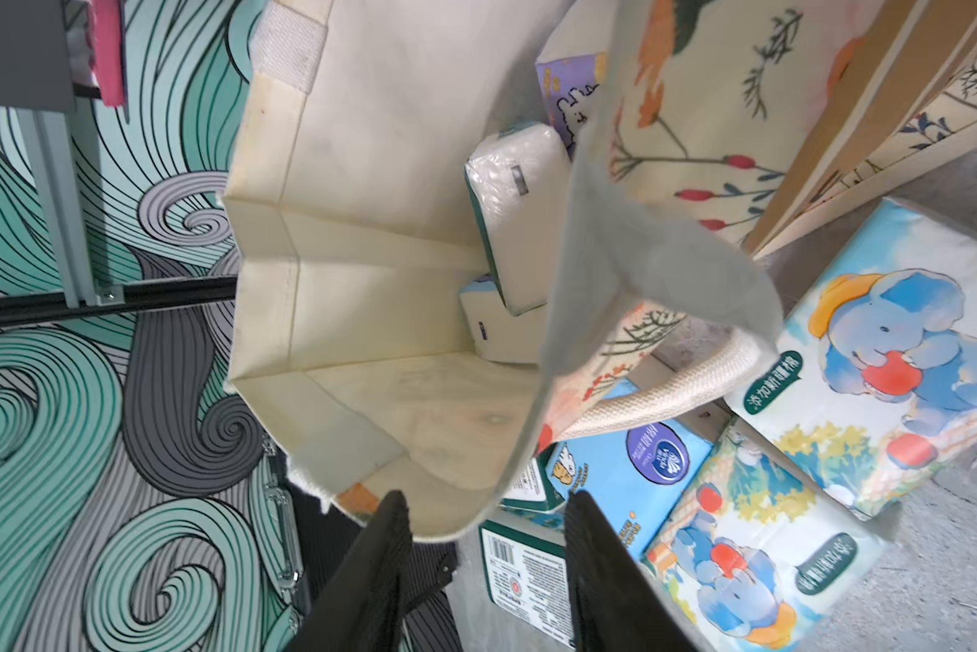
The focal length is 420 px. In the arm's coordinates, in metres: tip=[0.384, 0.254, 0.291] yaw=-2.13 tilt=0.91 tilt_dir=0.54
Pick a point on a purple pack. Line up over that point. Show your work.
Purple pack: at (570, 86)
Going straight down, the gripper lands at: (777, 345)
Gap right in the image ≈ -0.073 m
Gap up in the image ≈ 0.130 m
Image right, in the arm's axes = (cos(yaw), sin(yaw)) = (cos(-2.13), sin(-2.13)) = (-0.531, -0.848)
Image up, in the arm's axes = (-sin(yaw), cos(yaw)) = (0.848, -0.531)
Move = gap right × image right + gap up × image up = -0.073 × (-0.531, -0.848) + 0.130 × (0.848, -0.531) = (0.149, -0.007) m
New position = tip + move = (0.384, 0.254) + (0.149, -0.007) = (0.533, 0.247) m
Distance to move = √(0.149² + (-0.007)²) = 0.149 m
Lined up to begin with (within 0.02 m)? 0.149 ≥ 0.02, so no
